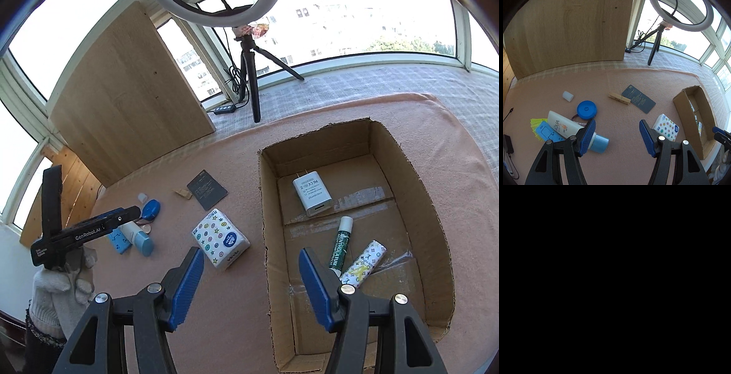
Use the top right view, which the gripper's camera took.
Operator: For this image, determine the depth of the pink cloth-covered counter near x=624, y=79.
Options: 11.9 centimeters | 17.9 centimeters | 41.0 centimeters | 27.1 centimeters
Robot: 27.1 centimeters
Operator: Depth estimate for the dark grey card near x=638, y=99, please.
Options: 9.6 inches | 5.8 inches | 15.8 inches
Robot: 9.6 inches
